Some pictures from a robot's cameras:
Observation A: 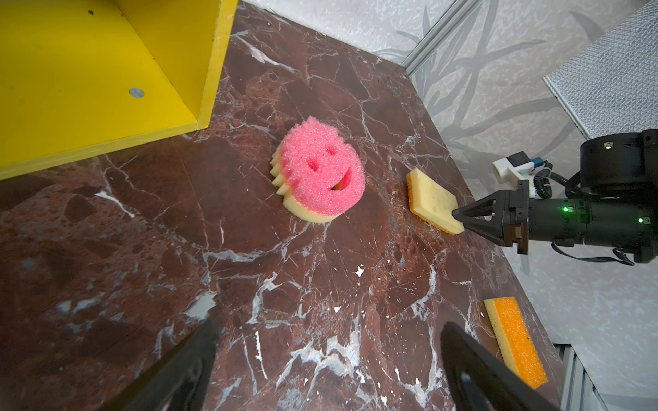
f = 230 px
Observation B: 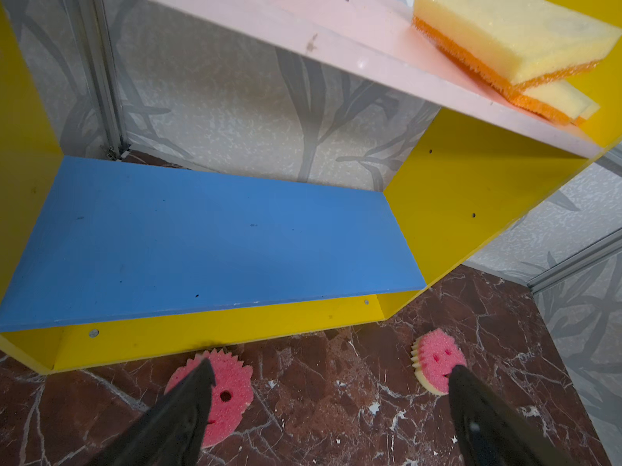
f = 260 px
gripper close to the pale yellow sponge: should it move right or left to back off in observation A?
Left.
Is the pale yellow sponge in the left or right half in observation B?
Right.
